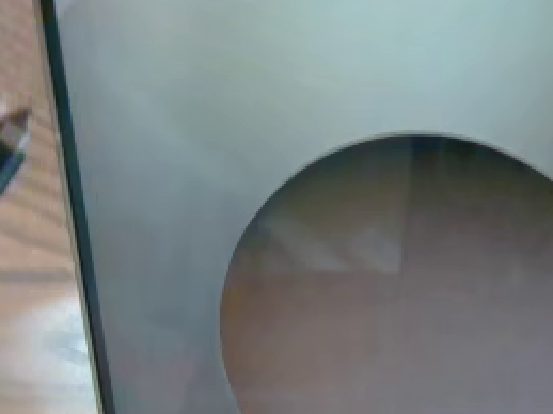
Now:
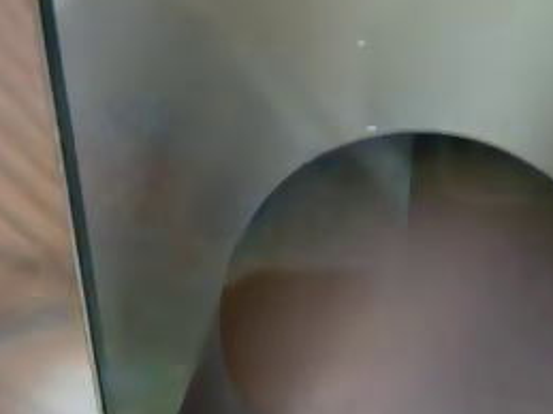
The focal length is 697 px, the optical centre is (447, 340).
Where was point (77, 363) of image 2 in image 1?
[9, 321]
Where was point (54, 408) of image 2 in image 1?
[14, 373]
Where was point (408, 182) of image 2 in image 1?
moved
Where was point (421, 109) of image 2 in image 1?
moved
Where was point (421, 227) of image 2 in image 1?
moved
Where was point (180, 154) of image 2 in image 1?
moved
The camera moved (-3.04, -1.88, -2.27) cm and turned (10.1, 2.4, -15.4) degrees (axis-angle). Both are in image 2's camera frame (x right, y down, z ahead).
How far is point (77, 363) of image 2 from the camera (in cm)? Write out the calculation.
Match in image 1: (9, 321)
Lens distortion: small
Corrected for the turn = (9, 321) rotated by (-10.1, -2.4, 15.4) degrees = (-26, 321)
Parallax in x = -26 - 77 = -103 px
Pixels from centre = -26 - 447 = -473 px
Depth = (focal length * move right - pixels from centre * move ahead) / parallax = (697 * (-3.04) - (-473) * (-2.27)) / (-103) = (-2118.88 - 1073.71) / (-103) = -3192.59 / (-103) = 31.0 cm
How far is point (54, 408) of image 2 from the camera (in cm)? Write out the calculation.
Match in image 1: (14, 373)
Lens distortion: small
Corrected for the turn = (14, 373) rotated by (-10.1, -2.4, 15.4) degrees = (-41, 373)
Parallax in x = -41 - 54 = -95 px
Pixels from centre = -41 - 447 = -488 px
Depth = (focal length * move right - pixels from centre * move ahead) / parallax = (697 * (-3.04) - (-488) * (-2.27)) / (-95) = (-2118.88 - 1107.76) / (-95) = -3226.64 / (-95) = 34.0 cm
